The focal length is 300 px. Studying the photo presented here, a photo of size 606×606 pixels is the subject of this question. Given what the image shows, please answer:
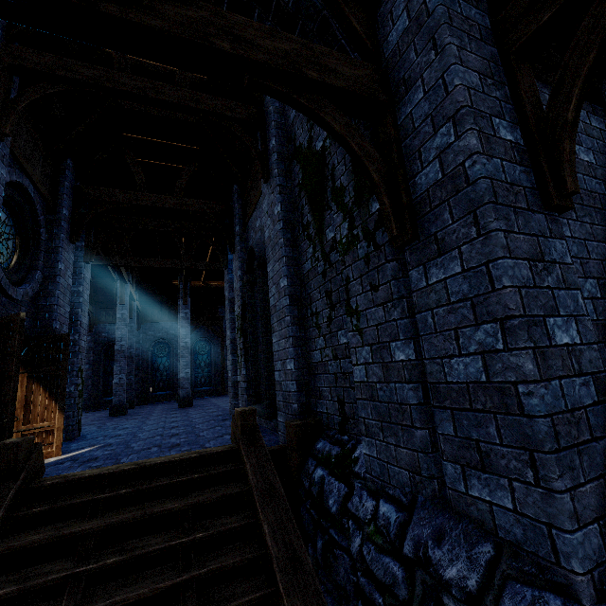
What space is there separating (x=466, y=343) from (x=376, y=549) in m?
1.96

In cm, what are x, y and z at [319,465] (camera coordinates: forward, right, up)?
(401, 22, -215)

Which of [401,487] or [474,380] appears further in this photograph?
[401,487]

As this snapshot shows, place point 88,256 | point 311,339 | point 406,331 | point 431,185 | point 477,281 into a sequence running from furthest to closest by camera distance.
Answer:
point 88,256 → point 311,339 → point 406,331 → point 431,185 → point 477,281

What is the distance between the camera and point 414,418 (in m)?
2.53

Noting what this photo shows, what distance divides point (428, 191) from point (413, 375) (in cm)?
150

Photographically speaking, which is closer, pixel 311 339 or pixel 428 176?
pixel 428 176

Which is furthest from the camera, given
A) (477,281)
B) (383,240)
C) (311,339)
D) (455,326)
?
(311,339)

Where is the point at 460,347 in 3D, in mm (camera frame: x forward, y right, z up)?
(2123, 1105, -315)

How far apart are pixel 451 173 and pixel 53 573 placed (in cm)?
507

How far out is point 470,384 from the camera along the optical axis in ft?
6.75

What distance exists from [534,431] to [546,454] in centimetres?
12

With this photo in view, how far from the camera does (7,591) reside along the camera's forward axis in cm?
277

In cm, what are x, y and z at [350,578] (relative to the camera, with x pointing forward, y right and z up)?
(289, 46, -262)

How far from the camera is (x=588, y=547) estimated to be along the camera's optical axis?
156 centimetres

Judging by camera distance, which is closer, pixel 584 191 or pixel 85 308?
pixel 584 191

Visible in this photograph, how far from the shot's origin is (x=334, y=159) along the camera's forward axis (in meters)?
3.78

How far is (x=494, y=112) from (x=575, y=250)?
4.99 ft

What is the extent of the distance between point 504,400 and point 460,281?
0.80 meters

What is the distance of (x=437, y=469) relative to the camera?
2.41 m

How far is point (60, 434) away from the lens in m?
6.59

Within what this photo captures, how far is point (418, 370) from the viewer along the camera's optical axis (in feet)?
8.39

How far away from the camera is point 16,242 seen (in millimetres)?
6723
